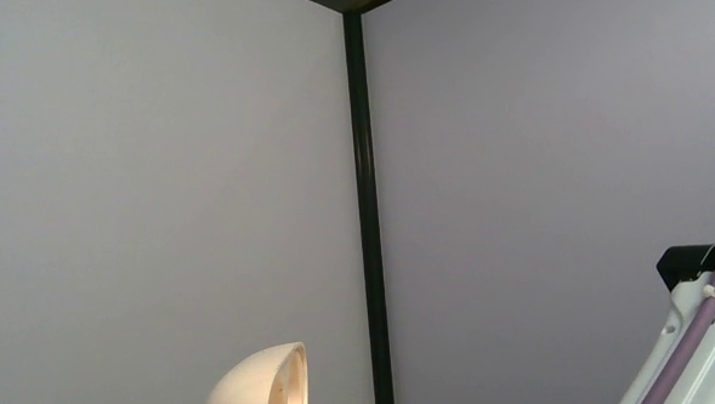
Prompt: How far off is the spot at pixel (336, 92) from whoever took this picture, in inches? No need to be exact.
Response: Depth: 42 inches.

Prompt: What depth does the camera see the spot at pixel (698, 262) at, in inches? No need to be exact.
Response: It's 11 inches away.

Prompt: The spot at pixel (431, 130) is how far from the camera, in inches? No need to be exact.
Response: Looks like 39 inches.

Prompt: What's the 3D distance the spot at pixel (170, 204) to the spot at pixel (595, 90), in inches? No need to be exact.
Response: Around 25 inches.

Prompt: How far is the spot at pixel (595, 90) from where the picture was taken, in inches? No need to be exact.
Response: About 31 inches.

